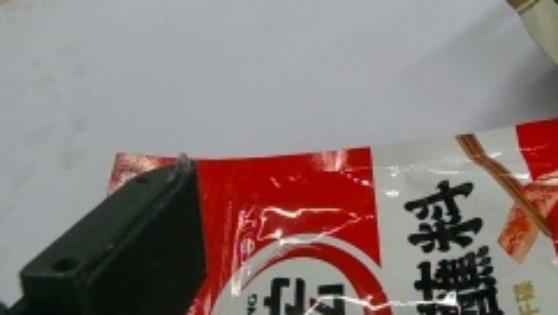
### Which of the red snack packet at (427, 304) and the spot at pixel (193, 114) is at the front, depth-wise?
The red snack packet at (427, 304)

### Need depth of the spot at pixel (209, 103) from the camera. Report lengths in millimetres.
About 257 mm

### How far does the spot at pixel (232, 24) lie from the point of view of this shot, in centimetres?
About 29.7 cm

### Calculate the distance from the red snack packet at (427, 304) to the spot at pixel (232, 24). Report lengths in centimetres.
About 20.0 cm

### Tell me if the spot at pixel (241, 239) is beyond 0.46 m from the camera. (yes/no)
No

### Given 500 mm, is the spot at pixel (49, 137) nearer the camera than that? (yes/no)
Yes

